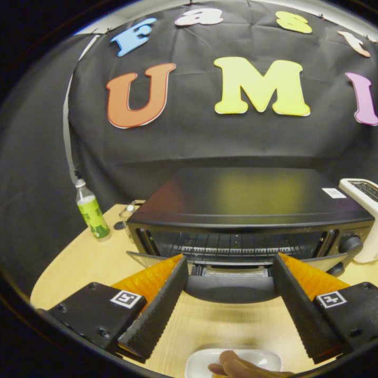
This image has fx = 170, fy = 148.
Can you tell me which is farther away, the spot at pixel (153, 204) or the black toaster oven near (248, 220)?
spot at pixel (153, 204)
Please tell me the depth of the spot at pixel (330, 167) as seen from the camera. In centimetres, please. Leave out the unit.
45.8
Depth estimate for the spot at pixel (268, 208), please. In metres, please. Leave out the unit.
0.188
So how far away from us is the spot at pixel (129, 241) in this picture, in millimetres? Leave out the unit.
459
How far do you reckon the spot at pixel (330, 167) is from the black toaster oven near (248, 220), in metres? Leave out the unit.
0.536
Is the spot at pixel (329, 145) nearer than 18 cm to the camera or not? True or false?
false
